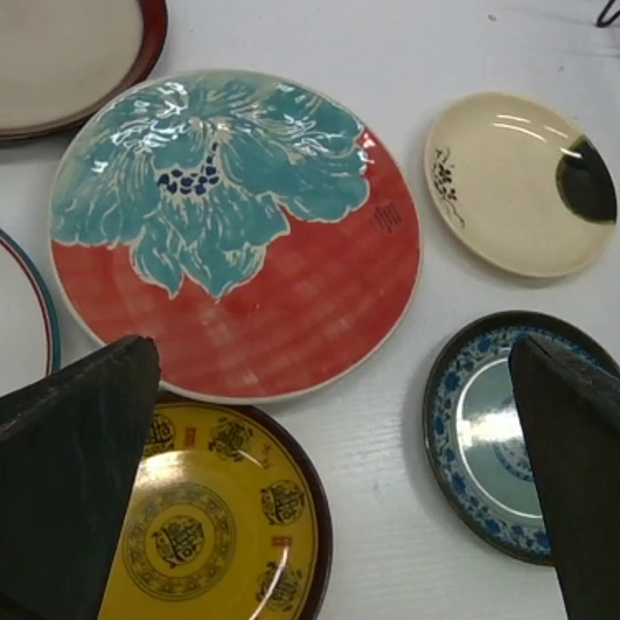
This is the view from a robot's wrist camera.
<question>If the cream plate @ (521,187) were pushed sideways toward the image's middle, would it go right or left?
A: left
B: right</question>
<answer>A</answer>
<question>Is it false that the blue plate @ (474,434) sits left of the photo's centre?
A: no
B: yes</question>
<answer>B</answer>
